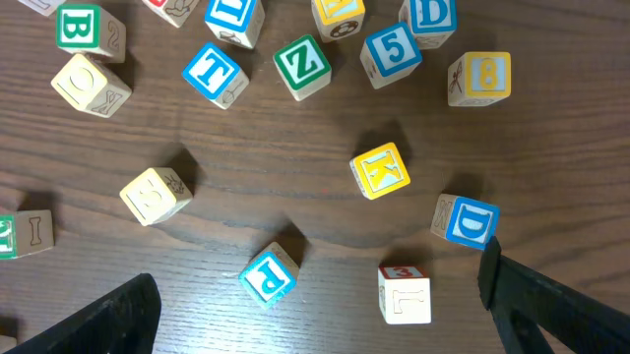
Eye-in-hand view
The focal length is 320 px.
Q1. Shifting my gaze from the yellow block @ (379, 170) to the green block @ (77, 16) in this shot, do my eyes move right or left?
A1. Left.

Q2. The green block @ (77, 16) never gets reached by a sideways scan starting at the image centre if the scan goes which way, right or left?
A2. Right.

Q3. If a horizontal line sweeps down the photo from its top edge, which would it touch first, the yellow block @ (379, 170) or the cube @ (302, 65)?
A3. The cube.

